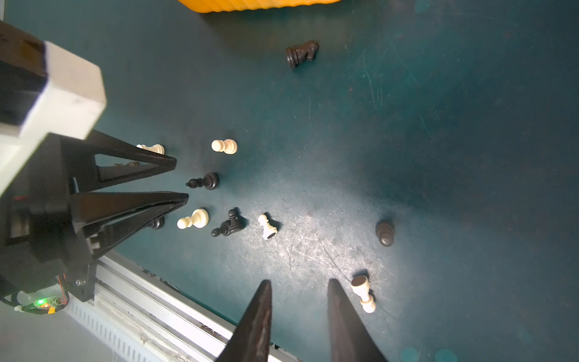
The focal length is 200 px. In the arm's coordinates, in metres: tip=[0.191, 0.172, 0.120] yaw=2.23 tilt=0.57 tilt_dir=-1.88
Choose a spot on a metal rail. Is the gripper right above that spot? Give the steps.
Metal rail: pixel (163, 301)
Spot straight below the gripper: (332, 233)
Offset right in the picture ≈ -0.235 m
Offset up in the picture ≈ -0.111 m
Picture right, in the arm's axes = (cos(yaw), sin(yaw)) = (cos(2.23), sin(2.23)) = (-0.612, 0.790)
Picture up, in the arm's axes = (-sin(yaw), cos(yaw)) = (-0.790, -0.612)
Move = offset right × picture right + offset up × picture up = -0.235 × (-0.612, 0.790) + (-0.111) × (-0.790, -0.612) = (0.232, -0.118) m
New position = tip + move = (0.191, 0.172) + (0.232, -0.118) = (0.423, 0.054) m
Length of the move = √(0.232² + (-0.118)²) = 0.260 m
Lined up (within 0.02 m)? 0.260 ≥ 0.02, so no
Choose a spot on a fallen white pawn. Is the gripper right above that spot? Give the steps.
Fallen white pawn: pixel (362, 291)
Spot straight below the gripper: (332, 233)
Offset right in the picture ≈ 0.028 m
Offset up in the picture ≈ -0.043 m
Picture right, in the arm's axes = (cos(yaw), sin(yaw)) = (cos(2.23), sin(2.23)) = (-0.612, 0.790)
Picture up, in the arm's axes = (-sin(yaw), cos(yaw)) = (-0.790, -0.612)
Move = offset right × picture right + offset up × picture up = 0.028 × (-0.612, 0.790) + (-0.043) × (-0.790, -0.612) = (0.017, 0.048) m
New position = tip + move = (0.191, 0.172) + (0.017, 0.048) = (0.208, 0.220) m
Length of the move = √(0.017² + 0.048²) = 0.051 m
Lined up (within 0.02 m)? 0.051 ≥ 0.02, so no
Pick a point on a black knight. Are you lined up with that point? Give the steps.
Black knight: pixel (302, 53)
Spot straight below the gripper: (332, 233)
Offset right in the picture ≈ -0.028 m
Offset up in the picture ≈ 0.163 m
Picture right, in the arm's axes = (cos(yaw), sin(yaw)) = (cos(2.23), sin(2.23)) = (-0.612, 0.790)
Picture up, in the arm's axes = (-sin(yaw), cos(yaw)) = (-0.790, -0.612)
Move = offset right × picture right + offset up × picture up = -0.028 × (-0.612, 0.790) + 0.163 × (-0.790, -0.612) = (-0.112, -0.122) m
New position = tip + move = (0.191, 0.172) + (-0.112, -0.122) = (0.079, 0.050) m
Length of the move = √((-0.112)² + (-0.122)²) = 0.166 m
Lined up (within 0.02 m)? 0.166 ≥ 0.02, so no
